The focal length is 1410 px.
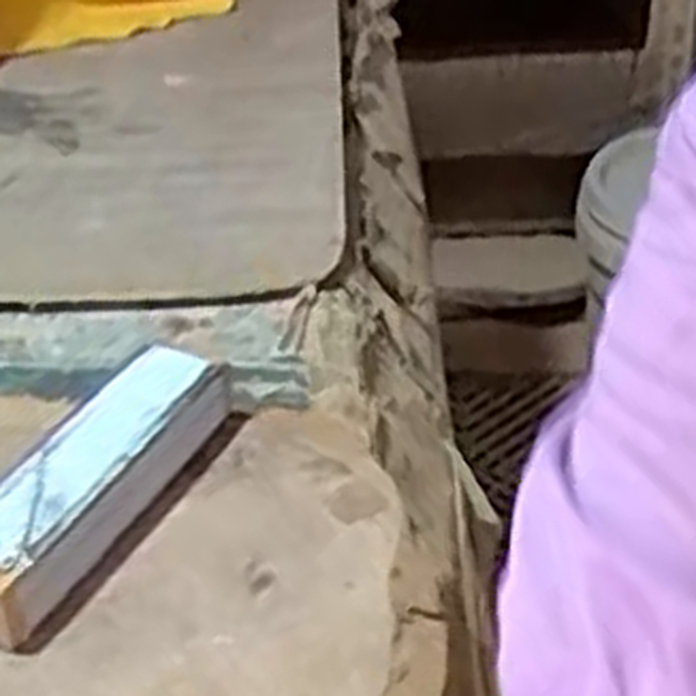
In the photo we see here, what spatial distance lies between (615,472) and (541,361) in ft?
5.06

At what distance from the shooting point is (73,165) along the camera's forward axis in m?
0.84

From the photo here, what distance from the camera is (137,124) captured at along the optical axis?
87.7 cm

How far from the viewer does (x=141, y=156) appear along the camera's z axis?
0.84 m

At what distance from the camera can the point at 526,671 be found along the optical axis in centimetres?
35.6

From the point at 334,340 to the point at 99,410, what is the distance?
0.15 metres

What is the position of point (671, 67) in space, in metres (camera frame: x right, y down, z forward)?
(0.433, -0.377, 1.916)

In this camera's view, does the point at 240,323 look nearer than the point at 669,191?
No

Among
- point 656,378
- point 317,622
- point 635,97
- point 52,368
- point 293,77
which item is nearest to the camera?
point 656,378

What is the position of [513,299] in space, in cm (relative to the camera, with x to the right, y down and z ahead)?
(22.8, -6.6, 196.3)

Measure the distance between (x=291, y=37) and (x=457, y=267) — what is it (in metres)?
1.00

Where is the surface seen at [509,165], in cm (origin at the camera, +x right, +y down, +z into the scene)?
(22.5, -25.6, 199.1)

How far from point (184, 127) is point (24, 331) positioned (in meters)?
0.24

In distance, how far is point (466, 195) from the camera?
1980 mm

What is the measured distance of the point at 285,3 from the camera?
105.9cm

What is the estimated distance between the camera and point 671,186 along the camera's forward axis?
1.188 feet

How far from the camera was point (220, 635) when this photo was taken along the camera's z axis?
505mm

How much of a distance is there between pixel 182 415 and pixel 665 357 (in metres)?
0.26

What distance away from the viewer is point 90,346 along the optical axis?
676 millimetres

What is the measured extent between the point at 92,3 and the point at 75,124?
0.617 feet

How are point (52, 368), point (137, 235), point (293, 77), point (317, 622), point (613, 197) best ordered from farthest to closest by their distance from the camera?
point (613, 197), point (293, 77), point (137, 235), point (52, 368), point (317, 622)

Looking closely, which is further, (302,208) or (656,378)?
(302,208)

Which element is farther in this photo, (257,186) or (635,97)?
(635,97)
